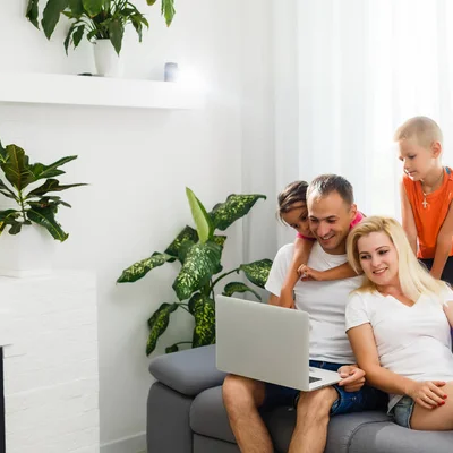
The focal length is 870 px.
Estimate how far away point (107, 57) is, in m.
3.39
